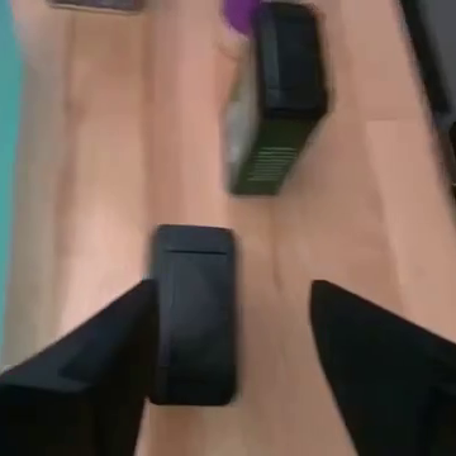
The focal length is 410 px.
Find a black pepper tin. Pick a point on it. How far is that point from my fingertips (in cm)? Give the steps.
Where the fingertips would meet: pixel (231, 303), depth ≈ 11.0 cm
Black pepper tin: pixel (193, 310), depth ≈ 13.0 cm
Ahead = object depth - fingertip depth = 13.0 - 11.0 = 2.0 cm
Right of the fingertips ≈ -1.0 cm
Down from the fingertips ≈ 0.6 cm
Total distance = sqrt(ahead^2 + right^2 + down^2) = sqrt(2.0^2 + (-1.0)^2 + 0.6^2) = 2.3 cm
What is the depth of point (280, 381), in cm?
20.3
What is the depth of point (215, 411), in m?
0.20
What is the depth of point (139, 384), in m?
0.09
